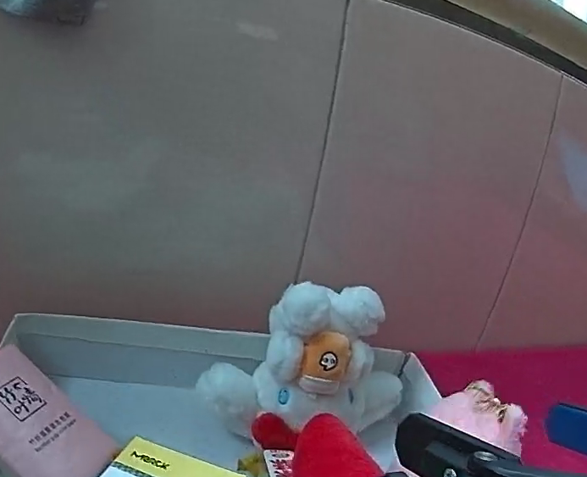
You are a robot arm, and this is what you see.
Query: Could you estimate how far point x=537, y=107 is from the camera (centimeters)?
Result: 36.3 cm
Query: Could you estimate how far point x=437, y=157 is from the camera (centimeters)?
Result: 34.7 cm
Query: Could you estimate how far point x=58, y=379 is from the camera (centimeters)?
Result: 27.2 cm
Query: Could you estimate how far point x=205, y=228 is from the camera (centimeters)?
Result: 31.0 cm
Query: Could you estimate how far point x=317, y=135 is from the camera (centimeters)?
Result: 31.1 cm
Query: Could you estimate how far point x=353, y=35 is from the camera (centimeters)?
Result: 29.4 cm
Query: How far is it from point x=58, y=379 over to point x=317, y=135 (centimeters)?
Result: 21.0 cm
Query: Tell me the distance from the viewpoint to point x=573, y=204. Report lengths in centimeters.
Result: 41.8 cm
